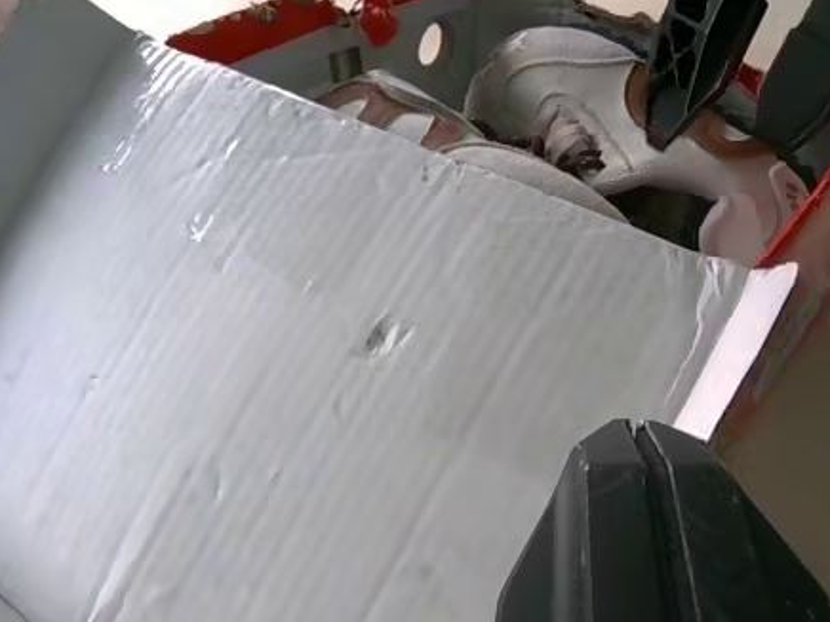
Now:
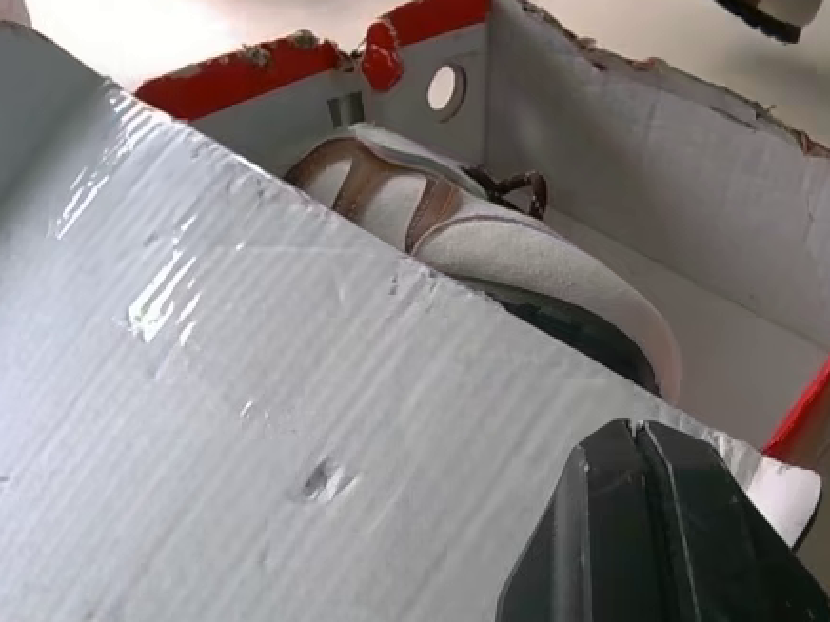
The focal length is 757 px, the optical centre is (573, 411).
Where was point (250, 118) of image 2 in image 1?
[262, 68]
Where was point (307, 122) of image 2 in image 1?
[314, 73]
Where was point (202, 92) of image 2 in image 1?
[218, 45]
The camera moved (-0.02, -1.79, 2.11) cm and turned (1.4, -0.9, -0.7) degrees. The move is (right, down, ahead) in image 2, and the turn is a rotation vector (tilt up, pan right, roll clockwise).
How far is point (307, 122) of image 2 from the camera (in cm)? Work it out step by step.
Match in image 1: (314, 73)
Lens distortion: small
Without the rotation = (314, 73) rotated by (-1.4, 0.9, 0.7) degrees = (334, 94)
Disparity in y = 94 - 122 = -28 px
Pixels from centre = 94 - 411 = -317 px
Depth = (focal length * move down - pixels from centre * move ahead) / disparity = (757 * (-1.79) - (-317) * 2.11) / (-28) = (-1355.03 - (-668.87)) / (-28) = -686.16 / (-28) = 24.5 cm
